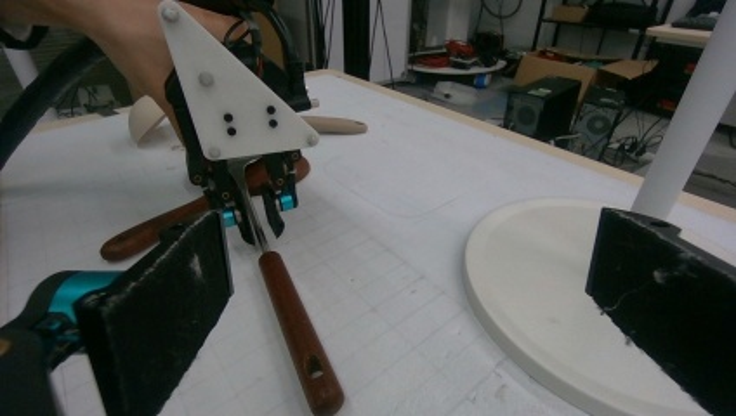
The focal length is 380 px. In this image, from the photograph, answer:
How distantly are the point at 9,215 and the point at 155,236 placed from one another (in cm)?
16.1

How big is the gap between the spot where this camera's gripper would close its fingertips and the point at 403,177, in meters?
0.289

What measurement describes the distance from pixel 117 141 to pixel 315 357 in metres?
0.436

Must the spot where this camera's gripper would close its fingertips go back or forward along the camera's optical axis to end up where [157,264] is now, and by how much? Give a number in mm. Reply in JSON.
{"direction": "back", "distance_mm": 46}

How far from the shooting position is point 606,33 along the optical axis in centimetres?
260.9

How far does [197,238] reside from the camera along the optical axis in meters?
0.080

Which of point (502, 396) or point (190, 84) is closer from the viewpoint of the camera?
point (190, 84)

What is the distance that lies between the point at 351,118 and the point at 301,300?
35.0cm

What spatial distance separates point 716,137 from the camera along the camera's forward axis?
2.051m

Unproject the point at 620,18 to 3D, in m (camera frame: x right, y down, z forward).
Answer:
(1.596, -1.198, 2.371)

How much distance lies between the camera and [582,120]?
5.109 ft

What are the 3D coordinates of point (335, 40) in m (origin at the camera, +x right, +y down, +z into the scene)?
(-0.141, -0.712, 1.612)

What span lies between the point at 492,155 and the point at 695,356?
398mm

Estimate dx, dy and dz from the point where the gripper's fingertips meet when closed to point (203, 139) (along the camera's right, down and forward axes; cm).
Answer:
(-8.9, -3.9, 7.0)

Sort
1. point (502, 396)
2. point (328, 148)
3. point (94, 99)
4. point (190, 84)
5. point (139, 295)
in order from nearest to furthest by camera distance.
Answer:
point (139, 295) < point (190, 84) < point (502, 396) < point (328, 148) < point (94, 99)

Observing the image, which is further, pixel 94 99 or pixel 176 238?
pixel 94 99

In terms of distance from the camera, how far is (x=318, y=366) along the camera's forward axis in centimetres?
19.6

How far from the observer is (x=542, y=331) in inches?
8.66

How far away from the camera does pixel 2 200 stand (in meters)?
0.361

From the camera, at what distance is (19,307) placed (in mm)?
250

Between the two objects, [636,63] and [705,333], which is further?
[636,63]

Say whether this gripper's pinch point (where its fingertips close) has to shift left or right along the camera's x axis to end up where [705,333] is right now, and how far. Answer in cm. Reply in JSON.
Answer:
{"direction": "right", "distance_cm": 4.8}

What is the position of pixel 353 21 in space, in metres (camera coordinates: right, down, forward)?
(-0.058, -0.694, 1.407)

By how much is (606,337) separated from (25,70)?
267.1cm

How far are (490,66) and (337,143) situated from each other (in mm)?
2709

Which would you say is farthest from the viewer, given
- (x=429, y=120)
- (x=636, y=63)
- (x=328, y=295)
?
(x=636, y=63)

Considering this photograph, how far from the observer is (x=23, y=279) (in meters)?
0.272
